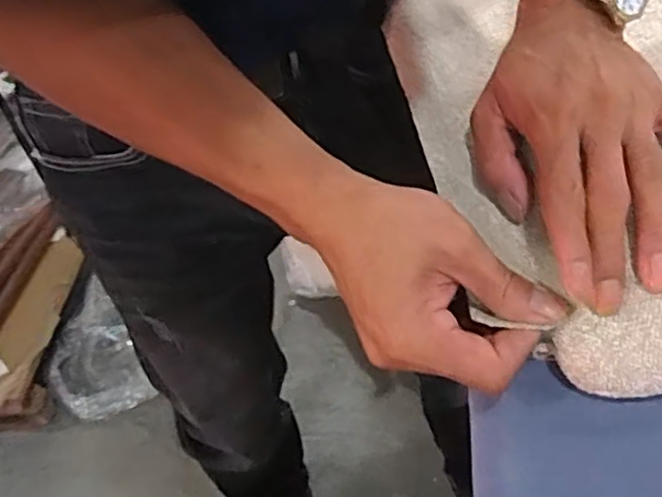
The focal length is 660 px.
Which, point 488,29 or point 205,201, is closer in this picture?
point 488,29

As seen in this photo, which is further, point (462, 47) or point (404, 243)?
point (462, 47)

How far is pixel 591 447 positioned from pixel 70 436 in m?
1.108

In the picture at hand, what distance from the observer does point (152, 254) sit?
0.554m

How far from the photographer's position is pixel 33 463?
1194 millimetres

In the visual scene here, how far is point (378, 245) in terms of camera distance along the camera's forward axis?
293 mm

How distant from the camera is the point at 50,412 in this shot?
4.038 feet

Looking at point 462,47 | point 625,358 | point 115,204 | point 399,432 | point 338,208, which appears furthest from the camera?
point 399,432

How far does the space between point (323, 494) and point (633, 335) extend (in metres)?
0.864

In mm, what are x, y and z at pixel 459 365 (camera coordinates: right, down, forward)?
(56, 51, 281)

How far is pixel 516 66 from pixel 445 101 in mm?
72

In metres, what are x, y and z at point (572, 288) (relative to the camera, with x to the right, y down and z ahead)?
(0.104, 0.017, 0.275)

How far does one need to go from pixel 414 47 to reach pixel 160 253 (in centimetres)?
26.2

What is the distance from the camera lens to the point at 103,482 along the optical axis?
1122 millimetres

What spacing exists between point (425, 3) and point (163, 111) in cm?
23.6

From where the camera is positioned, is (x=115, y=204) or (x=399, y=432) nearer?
(x=115, y=204)

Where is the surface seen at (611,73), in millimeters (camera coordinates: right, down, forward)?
(136, -85, 306)

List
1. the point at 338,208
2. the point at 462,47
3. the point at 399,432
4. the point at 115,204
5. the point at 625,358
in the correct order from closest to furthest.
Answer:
the point at 625,358 < the point at 338,208 < the point at 462,47 < the point at 115,204 < the point at 399,432

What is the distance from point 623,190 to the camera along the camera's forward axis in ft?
0.923

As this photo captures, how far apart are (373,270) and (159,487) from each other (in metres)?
0.945

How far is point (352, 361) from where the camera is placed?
1.213 meters

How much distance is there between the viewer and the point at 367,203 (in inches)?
12.04

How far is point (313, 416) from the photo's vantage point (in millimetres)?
1153
